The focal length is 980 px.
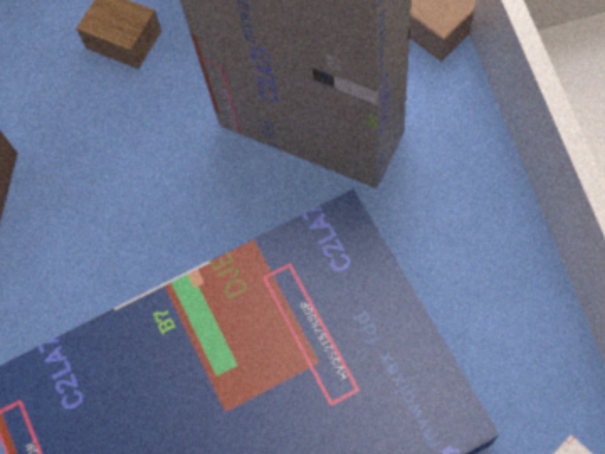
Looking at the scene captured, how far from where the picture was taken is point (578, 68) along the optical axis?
0.554m

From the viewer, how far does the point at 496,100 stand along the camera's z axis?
0.552 meters

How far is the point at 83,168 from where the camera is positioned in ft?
1.821

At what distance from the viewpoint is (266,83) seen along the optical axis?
1.581 feet

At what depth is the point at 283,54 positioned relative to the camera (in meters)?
0.448

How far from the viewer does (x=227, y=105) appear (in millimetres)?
527

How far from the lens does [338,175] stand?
0.542 meters

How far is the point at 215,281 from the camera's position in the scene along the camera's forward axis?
1.617 ft

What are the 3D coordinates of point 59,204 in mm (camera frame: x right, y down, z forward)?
(-135, -13, 548)
